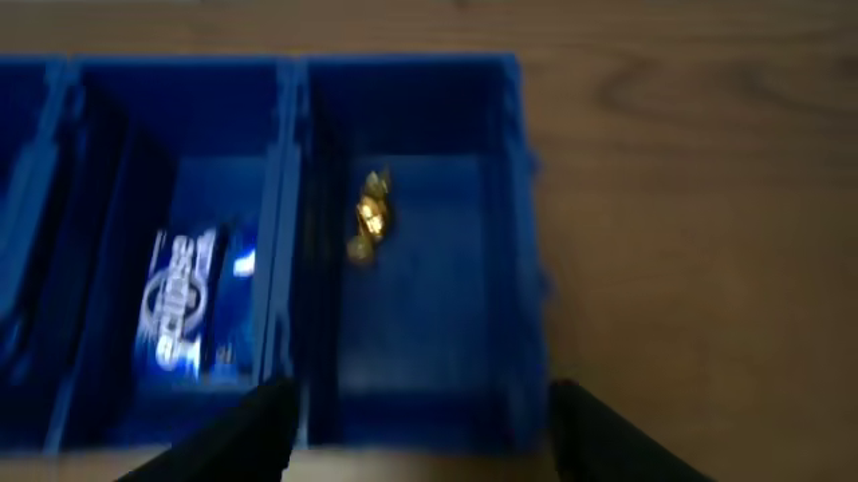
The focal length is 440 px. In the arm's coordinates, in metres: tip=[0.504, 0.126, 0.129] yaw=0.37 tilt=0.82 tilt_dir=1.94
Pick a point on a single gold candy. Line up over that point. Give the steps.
Single gold candy: pixel (368, 213)
Going straight down, the gripper lands at: (426, 386)
Offset right in the picture ≈ -0.035 m
Offset up in the picture ≈ 0.090 m
Picture right, in the arm's axes = (cos(yaw), sin(yaw)) = (cos(0.37), sin(0.37)) = (0.932, 0.362)
Picture up, in the arm's axes = (-sin(yaw), cos(yaw)) = (-0.362, 0.932)
Move = offset right * picture right + offset up * picture up = -0.035 * (0.932, 0.362) + 0.090 * (-0.362, 0.932) = (-0.065, 0.071) m
Target = tip + move = (0.504, 0.126) + (-0.065, 0.071) = (0.439, 0.197) m
Length of the move = sqrt((-0.065)^2 + 0.071^2) = 0.096 m
Lined up to begin with (within 0.02 m)? 0.096 >= 0.02, so no
